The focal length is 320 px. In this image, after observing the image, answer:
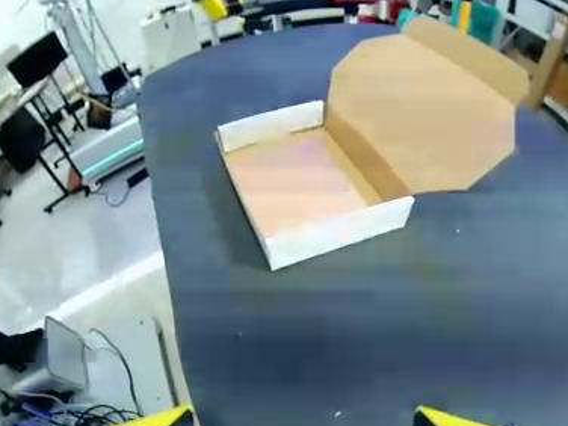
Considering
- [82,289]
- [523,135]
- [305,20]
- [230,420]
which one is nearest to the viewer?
[230,420]

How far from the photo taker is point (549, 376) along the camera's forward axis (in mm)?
184

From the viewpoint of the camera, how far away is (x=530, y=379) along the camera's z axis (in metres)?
0.187

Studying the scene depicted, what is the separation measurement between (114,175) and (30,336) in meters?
1.208

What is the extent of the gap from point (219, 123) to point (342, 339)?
0.370 metres

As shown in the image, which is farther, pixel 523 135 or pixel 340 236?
pixel 523 135

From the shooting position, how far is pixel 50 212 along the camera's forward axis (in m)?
1.682

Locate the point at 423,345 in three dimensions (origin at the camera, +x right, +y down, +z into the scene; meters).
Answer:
(0.116, 0.104, 0.225)

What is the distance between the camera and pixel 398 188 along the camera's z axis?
0.983 feet

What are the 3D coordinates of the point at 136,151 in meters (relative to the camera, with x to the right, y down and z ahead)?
(-0.821, -0.384, 1.641)

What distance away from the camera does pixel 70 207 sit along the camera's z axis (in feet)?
5.432

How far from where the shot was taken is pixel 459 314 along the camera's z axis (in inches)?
9.39

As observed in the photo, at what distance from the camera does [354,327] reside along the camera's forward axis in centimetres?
24.3

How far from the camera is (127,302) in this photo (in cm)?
114.5

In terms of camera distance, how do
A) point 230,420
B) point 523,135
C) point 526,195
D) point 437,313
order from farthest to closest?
point 523,135
point 526,195
point 437,313
point 230,420

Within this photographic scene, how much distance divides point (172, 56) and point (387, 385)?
2967 mm

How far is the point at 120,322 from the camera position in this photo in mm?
988

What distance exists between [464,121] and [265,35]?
694mm

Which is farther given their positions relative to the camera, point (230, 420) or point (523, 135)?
point (523, 135)

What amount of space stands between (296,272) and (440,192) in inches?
7.68

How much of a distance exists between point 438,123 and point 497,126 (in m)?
0.059

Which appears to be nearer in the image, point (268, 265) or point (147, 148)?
point (268, 265)

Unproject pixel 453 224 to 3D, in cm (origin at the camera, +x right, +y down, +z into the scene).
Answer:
(18.0, 0.4, 30.5)
